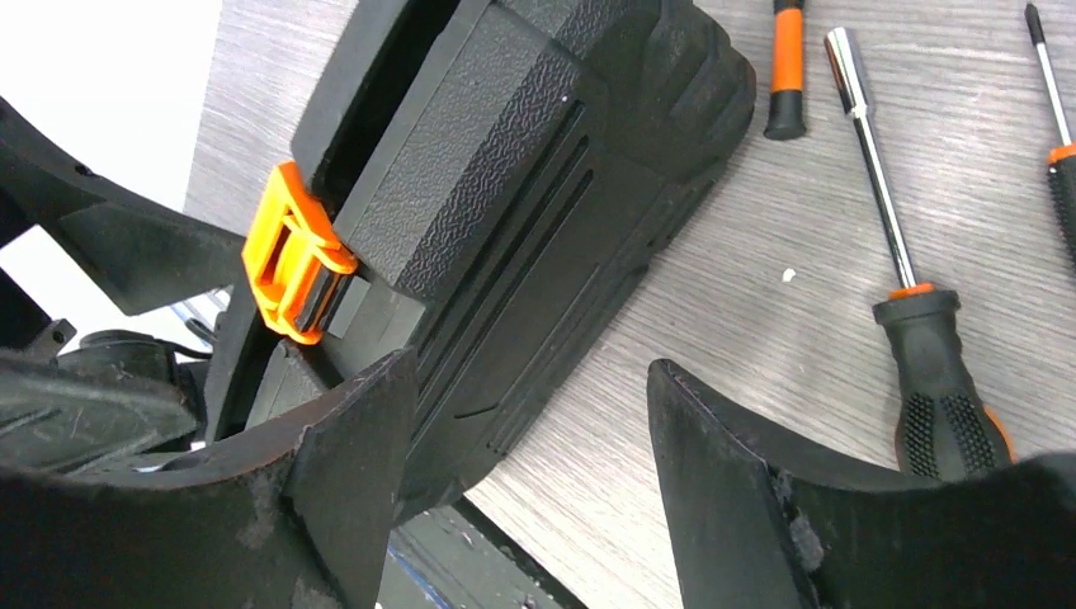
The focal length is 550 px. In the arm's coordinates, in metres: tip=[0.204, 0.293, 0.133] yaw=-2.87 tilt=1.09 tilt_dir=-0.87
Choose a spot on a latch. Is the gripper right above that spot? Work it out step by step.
Latch: at (295, 265)
Going straight down, the gripper lands at: (699, 357)
Offset right in the picture: about -0.063 m
Offset up in the picture: about 0.029 m
Picture right, in the arm's axes = (cos(yaw), sin(yaw)) = (cos(-2.87), sin(-2.87)) = (-0.963, -0.268)
Picture up, in the arm's axes = (-sin(yaw), cos(yaw)) = (0.268, -0.963)
Move = offset right * picture right + offset up * picture up = -0.063 * (-0.963, -0.268) + 0.029 * (0.268, -0.963) = (0.068, -0.011) m
New position = tip + move = (0.204, 0.293) + (0.068, -0.011) = (0.272, 0.282) m
Length of the move = sqrt(0.068^2 + (-0.011)^2) = 0.069 m
Lined up (within 0.02 m)? 0.069 >= 0.02, so no
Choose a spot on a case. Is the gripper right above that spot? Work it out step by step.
Case: at (509, 216)
Going straight down, the gripper lands at: (699, 357)
Offset right in the picture: about -0.001 m
Offset up in the picture: about 0.041 m
Picture right, in the arm's axes = (cos(yaw), sin(yaw)) = (cos(-2.87), sin(-2.87)) = (-0.963, -0.268)
Picture up, in the arm's axes = (-sin(yaw), cos(yaw)) = (0.268, -0.963)
Move = offset right * picture right + offset up * picture up = -0.001 * (-0.963, -0.268) + 0.041 * (0.268, -0.963) = (0.012, -0.039) m
New position = tip + move = (0.204, 0.293) + (0.012, -0.039) = (0.216, 0.254) m
Length of the move = sqrt(0.012^2 + (-0.039)^2) = 0.041 m
Lined up (within 0.02 m)? 0.041 >= 0.02, so no
